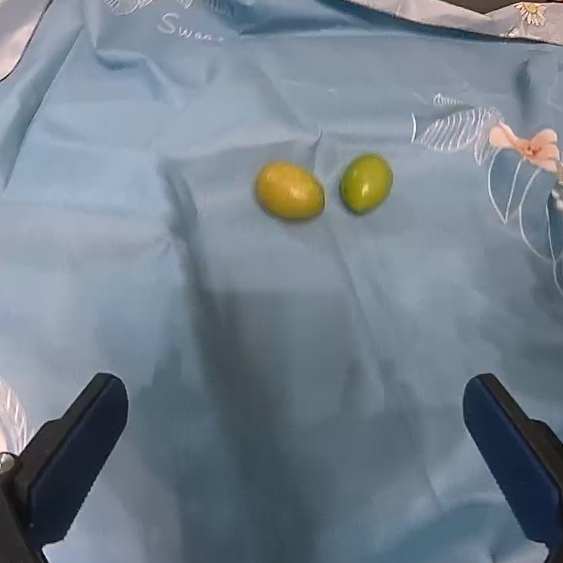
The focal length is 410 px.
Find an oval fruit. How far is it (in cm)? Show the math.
Location: (290, 193)
Edges: (255, 190), (323, 190)
Apparent size = 323 - 255 = 68 px
Actual size ≈ 4.3 cm
Distance = focal length · actual size / apparent size = 410 · 4.3 / 68 = 25.9 cm
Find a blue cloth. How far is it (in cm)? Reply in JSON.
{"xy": [297, 514], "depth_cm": 15.3}
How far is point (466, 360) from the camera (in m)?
0.213
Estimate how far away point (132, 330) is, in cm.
18.2
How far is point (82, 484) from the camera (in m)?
0.074
